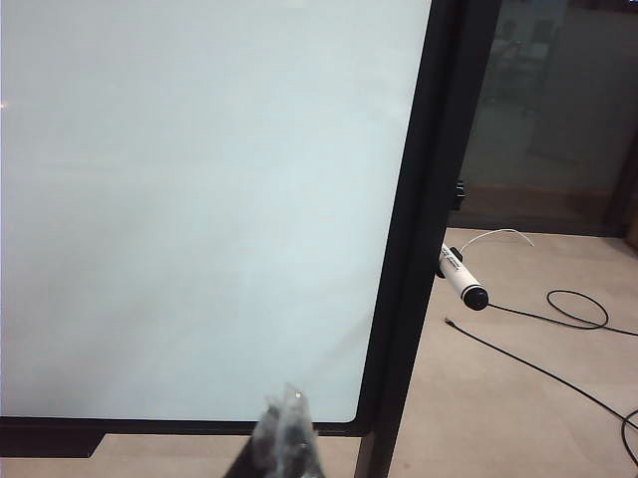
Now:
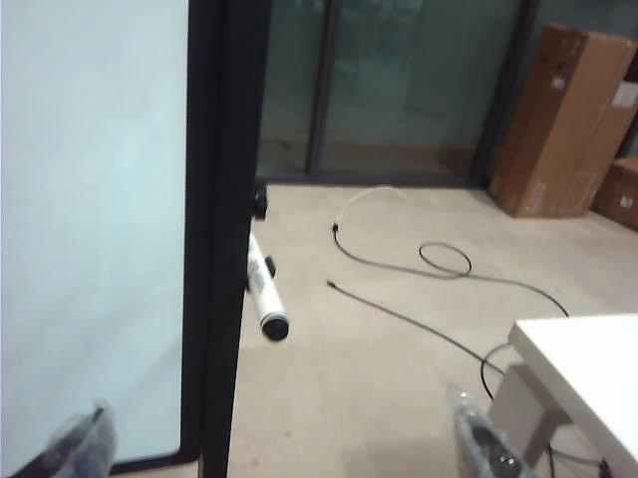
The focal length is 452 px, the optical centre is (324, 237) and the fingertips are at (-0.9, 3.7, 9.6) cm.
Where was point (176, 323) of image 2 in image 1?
[369, 299]
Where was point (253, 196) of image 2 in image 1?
[455, 187]
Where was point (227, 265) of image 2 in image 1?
[425, 248]
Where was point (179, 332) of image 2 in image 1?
[371, 307]
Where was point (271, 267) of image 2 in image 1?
[458, 254]
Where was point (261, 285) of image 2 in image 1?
[456, 265]
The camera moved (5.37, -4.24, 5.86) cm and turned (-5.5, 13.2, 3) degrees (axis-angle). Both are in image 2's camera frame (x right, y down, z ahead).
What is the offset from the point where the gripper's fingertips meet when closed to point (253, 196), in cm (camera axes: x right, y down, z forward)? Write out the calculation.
Match in image 1: (455, 187)
Lens distortion: small
Without the rotation = (455, 187) rotated by (5.5, -13.2, -3) degrees = (345, 141)
Disparity in x = 345 − 253 = 92 px
Pixels from centre = 345 − 324 = 21 px
Depth = (focal length × move right − pixels from centre × move ahead) ÷ disparity = (452 × 5.37 − 21 × 5.86) ÷ 92 = (2427.24 − 123.06) ÷ 92 = 2304.18 ÷ 92 = 25.0 cm
Right of the camera = (x − centre x) × depth ÷ focal length = (253 − 324) × 25.0 ÷ 452 = -3.9 cm
Down from the camera = (y − centre y) × depth ÷ focal length = (196 − 237) × 25.0 ÷ 452 = -2.3 cm
Offset = (right, down, depth) − fingertips = (-3.9, -2.3, 25.0) − (-0.9, 3.7, 9.6) = (-3.0, -6.0, 15.4) cm
If I closed now, would that point be between the fingertips? no
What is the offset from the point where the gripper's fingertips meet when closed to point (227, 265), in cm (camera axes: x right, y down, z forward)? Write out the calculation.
Match in image 1: (425, 248)
Lens distortion: small
Without the rotation = (425, 248) rotated by (5.5, -13.2, -3) degrees = (319, 202)
Disparity in x = 319 − 227 = 92 px
Pixels from centre = 319 − 324 = -5 px
Depth = (focal length × move right − pixels from centre × move ahead) ÷ disparity = (452 × 5.37 − (-5) × 5.86) ÷ 92 = (2427.24 − (-29.3)) ÷ 92 = 2456.54 ÷ 92 = 26.7 cm
Right of the camera = (x − centre x) × depth ÷ focal length = (227 − 324) × 26.7 ÷ 452 = -5.7 cm
Down from the camera = (y − centre y) × depth ÷ focal length = (265 − 237) × 26.7 ÷ 452 = 1.7 cm
Offset = (right, down, depth) − fingertips = (-5.7, 1.7, 26.7) − (-0.9, 3.7, 9.6) = (-4.8, -2.0, 17.1) cm
If I closed now, would that point be between the fingertips? no
